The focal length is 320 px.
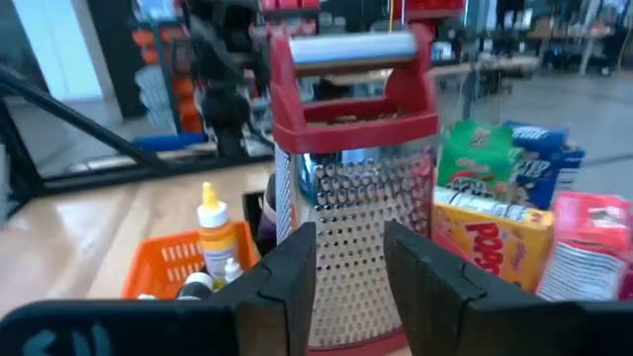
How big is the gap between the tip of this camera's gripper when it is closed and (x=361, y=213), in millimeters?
115

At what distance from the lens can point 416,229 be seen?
0.796ft

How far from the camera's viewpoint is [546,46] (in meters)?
5.016

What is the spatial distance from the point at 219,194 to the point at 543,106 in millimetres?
4625

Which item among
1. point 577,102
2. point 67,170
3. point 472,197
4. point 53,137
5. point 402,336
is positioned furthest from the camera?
point 577,102

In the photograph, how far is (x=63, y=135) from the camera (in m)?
3.382

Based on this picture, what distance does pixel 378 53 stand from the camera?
216mm

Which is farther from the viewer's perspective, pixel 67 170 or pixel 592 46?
pixel 592 46

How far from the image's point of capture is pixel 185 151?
27.64 inches

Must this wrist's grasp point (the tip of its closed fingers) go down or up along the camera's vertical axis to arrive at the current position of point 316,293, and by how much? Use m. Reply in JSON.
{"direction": "down", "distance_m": 0.066}

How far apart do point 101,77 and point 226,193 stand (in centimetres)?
453.0

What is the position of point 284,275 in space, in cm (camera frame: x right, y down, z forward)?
(-0.7, 2.0, 6.8)

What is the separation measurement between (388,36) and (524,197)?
262mm

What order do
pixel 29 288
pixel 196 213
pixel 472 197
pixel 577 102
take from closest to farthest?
1. pixel 472 197
2. pixel 29 288
3. pixel 196 213
4. pixel 577 102

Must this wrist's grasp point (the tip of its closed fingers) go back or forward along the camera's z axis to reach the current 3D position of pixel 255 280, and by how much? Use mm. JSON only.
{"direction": "back", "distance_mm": 44}

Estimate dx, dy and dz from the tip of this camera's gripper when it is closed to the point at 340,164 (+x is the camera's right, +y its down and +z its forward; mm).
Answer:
(4, -29, 97)

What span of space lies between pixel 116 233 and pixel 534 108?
15.162 ft

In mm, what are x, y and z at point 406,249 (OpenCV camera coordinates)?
(23, 18, 84)

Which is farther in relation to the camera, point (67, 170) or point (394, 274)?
point (67, 170)

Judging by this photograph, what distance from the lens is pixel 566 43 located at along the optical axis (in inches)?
193.58

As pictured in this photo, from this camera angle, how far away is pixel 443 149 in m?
0.370

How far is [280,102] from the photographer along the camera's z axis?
0.682ft

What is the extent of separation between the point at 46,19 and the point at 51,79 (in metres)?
0.684

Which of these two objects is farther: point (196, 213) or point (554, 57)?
point (554, 57)

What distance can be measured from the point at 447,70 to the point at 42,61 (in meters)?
4.612

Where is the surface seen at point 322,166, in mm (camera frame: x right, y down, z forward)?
(3, -9, 206)

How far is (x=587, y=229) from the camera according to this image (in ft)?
0.665
